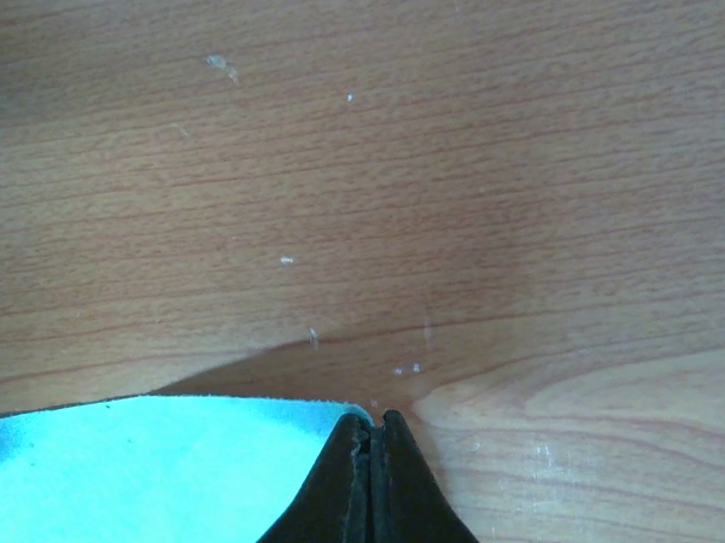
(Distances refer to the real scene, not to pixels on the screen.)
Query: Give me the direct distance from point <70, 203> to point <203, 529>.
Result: I get 9.4 cm.
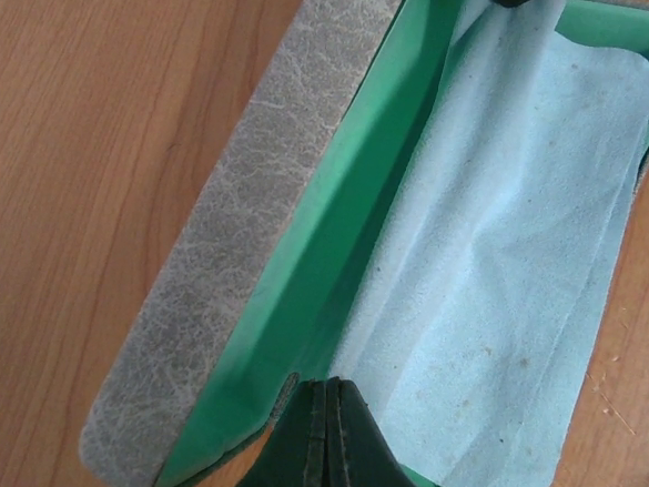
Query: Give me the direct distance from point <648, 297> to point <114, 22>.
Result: I get 22.7 cm.
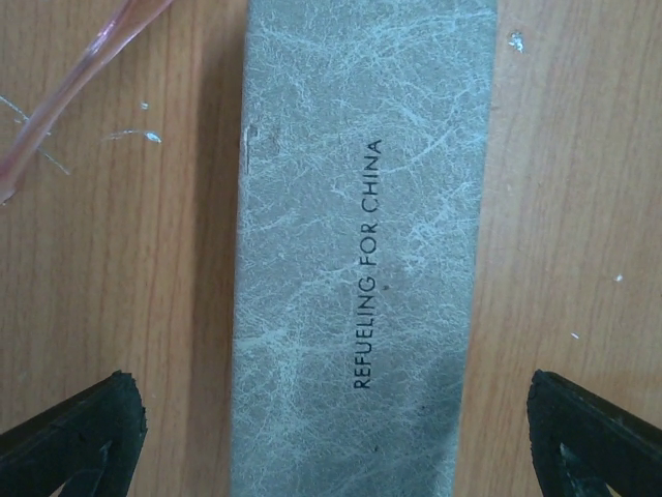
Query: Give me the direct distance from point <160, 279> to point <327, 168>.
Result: I get 7.2 cm.
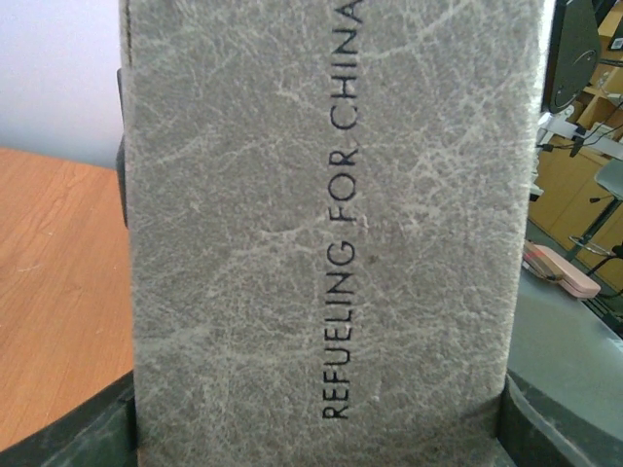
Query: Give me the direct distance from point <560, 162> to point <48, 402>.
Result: I get 343.9 cm.
